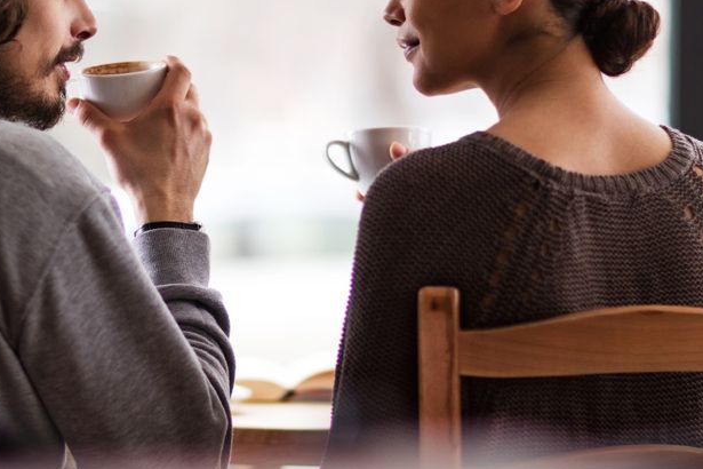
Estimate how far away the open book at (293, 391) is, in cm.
335.3
